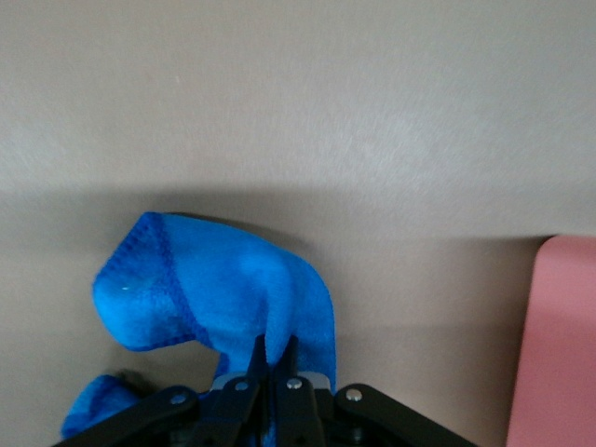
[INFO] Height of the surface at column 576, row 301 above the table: 0.034 m
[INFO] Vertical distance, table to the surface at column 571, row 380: 0.040 m
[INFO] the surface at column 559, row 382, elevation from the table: 0.034 m
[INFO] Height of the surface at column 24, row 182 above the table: 0.000 m
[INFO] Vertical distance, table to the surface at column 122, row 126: 0.000 m
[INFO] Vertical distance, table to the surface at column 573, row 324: 0.035 m
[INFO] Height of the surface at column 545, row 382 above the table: 0.027 m
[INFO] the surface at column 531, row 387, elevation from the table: 0.020 m
